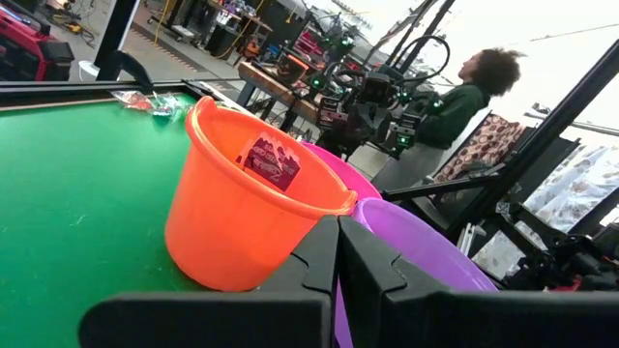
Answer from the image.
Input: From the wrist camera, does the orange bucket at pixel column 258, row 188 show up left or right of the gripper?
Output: Left
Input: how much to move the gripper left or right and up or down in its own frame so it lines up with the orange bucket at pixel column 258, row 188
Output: 47 millimeters left; 27 millimeters down
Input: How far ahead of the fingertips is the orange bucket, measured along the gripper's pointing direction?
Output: 105 millimeters
